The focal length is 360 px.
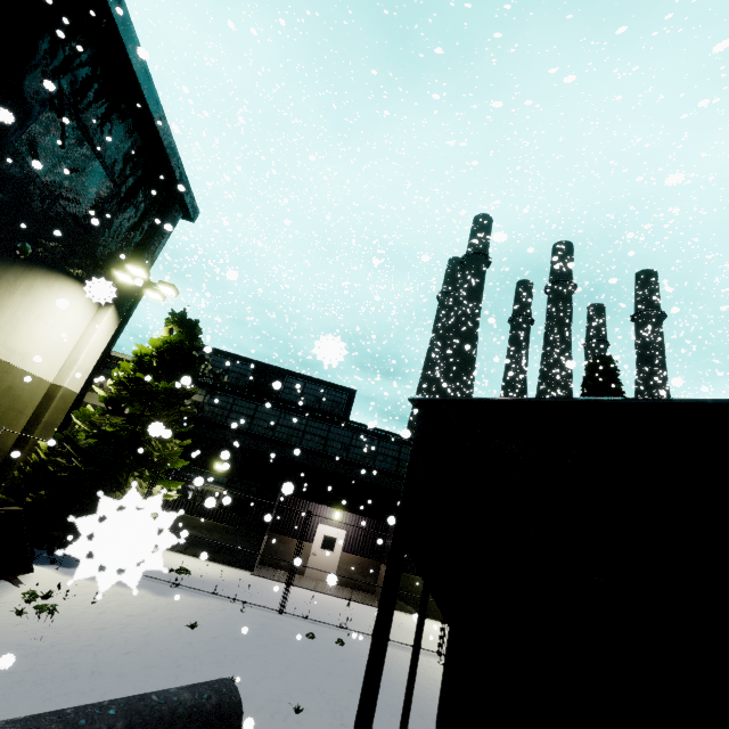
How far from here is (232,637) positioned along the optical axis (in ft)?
29.2

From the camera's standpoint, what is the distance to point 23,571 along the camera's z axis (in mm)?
8773

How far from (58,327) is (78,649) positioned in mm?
11626

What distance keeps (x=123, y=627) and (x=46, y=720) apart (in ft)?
14.9

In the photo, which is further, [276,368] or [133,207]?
[276,368]

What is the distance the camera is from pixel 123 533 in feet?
1.78

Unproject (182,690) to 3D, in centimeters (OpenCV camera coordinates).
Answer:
(-262, 470, 525)

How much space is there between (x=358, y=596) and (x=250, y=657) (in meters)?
10.2

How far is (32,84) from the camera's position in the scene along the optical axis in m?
10.3

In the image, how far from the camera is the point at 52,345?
13742mm

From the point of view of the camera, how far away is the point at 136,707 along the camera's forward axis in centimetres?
466

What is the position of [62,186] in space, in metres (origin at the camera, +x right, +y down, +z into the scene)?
(-10.20, -6.01, 12.29)

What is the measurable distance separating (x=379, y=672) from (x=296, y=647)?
873cm

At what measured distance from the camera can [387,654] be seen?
10.7 meters

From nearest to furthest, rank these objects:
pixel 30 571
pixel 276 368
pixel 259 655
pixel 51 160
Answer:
pixel 259 655, pixel 30 571, pixel 51 160, pixel 276 368

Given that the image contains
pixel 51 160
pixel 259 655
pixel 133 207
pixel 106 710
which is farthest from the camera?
pixel 133 207

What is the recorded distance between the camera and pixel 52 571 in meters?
9.93

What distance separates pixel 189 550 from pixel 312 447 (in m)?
6.90

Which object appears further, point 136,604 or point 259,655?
point 136,604

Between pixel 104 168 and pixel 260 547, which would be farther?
pixel 260 547

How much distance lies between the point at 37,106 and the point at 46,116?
0.51 meters

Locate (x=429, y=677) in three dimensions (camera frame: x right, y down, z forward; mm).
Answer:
(1765, 8424, 9820)

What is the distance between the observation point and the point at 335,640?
10.6 m
